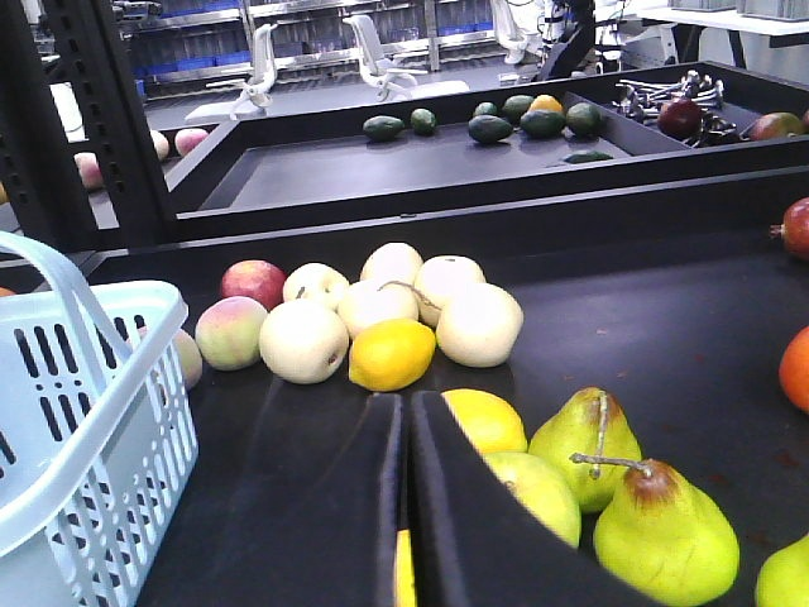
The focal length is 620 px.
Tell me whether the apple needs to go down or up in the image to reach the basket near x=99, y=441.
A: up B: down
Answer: B: down
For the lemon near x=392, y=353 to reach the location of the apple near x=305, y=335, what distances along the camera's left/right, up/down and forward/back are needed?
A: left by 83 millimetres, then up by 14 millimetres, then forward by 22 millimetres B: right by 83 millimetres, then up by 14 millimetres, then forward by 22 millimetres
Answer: A: left by 83 millimetres, then up by 14 millimetres, then forward by 22 millimetres
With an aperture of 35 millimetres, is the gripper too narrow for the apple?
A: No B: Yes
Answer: B: Yes
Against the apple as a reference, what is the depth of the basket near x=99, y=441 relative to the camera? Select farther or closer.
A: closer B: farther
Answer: A: closer
